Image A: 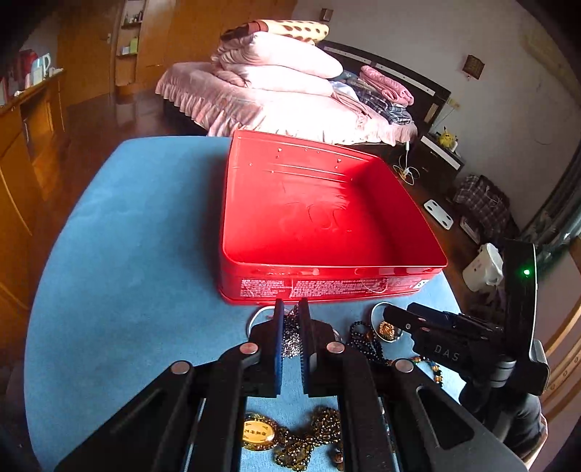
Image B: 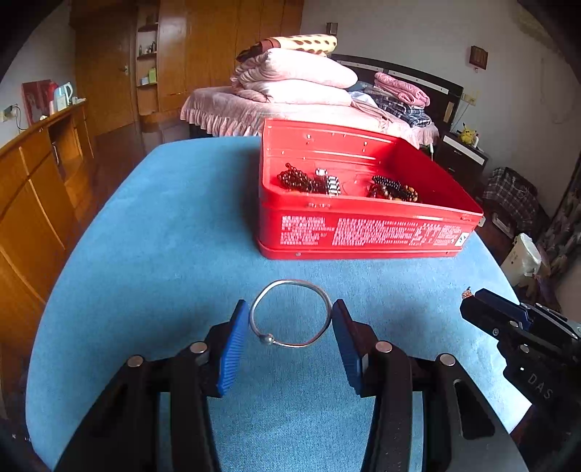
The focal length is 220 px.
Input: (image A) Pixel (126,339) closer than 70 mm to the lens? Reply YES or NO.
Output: NO
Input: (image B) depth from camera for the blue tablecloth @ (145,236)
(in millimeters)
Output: roughly 201 mm
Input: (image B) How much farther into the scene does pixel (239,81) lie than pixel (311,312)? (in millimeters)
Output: roughly 895 mm
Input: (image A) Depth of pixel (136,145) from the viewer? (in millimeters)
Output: roughly 311 mm
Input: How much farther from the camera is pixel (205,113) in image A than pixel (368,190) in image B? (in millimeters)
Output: 674 mm
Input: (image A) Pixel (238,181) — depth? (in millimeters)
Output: roughly 310 mm
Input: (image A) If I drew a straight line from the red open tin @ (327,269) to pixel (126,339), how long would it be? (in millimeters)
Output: roughly 185 mm
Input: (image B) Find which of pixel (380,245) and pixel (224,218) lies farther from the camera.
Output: pixel (224,218)
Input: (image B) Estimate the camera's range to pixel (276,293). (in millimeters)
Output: roughly 174 mm
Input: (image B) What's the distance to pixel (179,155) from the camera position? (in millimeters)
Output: roughly 340 mm
